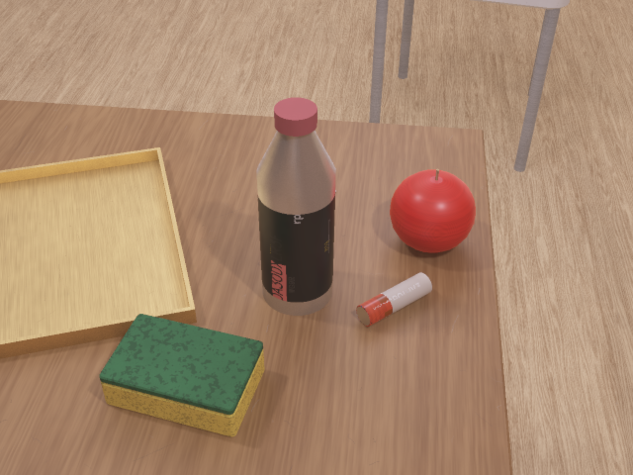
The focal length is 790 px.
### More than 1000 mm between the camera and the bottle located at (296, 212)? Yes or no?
no

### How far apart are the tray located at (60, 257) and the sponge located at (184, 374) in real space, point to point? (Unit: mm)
Roughly 203 mm in a straight line.

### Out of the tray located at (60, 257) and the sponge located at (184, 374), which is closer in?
Looks like the sponge.

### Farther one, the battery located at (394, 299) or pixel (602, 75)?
Pixel (602, 75), by depth.

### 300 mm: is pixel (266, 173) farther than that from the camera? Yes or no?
yes

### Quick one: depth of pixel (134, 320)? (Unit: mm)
Depth: 607 mm.

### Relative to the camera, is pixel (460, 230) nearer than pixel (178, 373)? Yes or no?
no

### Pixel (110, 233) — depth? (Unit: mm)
Its depth is about 706 mm.

